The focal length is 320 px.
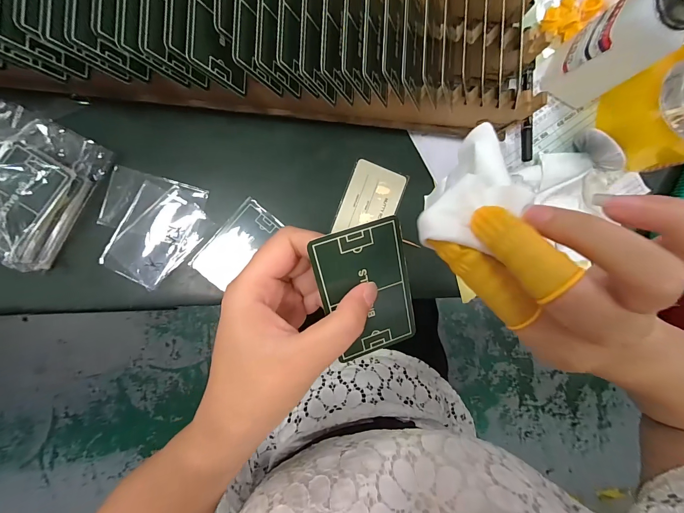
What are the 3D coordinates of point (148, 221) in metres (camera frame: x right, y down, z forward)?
(-0.183, -0.033, 0.301)

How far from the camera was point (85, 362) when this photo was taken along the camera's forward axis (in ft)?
3.333

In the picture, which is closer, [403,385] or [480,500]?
[480,500]

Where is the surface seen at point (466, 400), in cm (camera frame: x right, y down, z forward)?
(43.4, 50.1, 110.9)

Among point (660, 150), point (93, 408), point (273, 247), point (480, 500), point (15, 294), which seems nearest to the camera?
point (273, 247)

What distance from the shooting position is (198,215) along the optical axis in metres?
0.308

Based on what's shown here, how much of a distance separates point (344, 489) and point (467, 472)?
0.093 meters

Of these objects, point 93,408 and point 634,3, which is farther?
point 93,408

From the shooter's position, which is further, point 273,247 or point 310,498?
point 310,498

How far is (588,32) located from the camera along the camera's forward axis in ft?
0.956

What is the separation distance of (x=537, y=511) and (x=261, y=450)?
27.7 centimetres

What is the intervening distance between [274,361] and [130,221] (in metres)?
0.230

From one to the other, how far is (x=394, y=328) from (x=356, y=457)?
12.6cm

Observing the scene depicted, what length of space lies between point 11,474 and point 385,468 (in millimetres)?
1383

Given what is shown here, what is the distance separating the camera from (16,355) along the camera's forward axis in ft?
3.248

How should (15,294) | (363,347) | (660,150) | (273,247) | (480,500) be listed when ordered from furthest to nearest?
1. (660,150)
2. (15,294)
3. (480,500)
4. (363,347)
5. (273,247)

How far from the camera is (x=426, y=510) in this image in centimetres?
23.1

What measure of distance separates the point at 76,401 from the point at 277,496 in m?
1.147

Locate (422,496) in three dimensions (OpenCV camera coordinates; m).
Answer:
(0.060, 0.180, 0.239)

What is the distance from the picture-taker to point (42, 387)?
1.028 meters

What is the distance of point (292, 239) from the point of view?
0.175m

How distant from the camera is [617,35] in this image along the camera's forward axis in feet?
0.867

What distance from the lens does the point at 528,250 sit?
0.404 ft
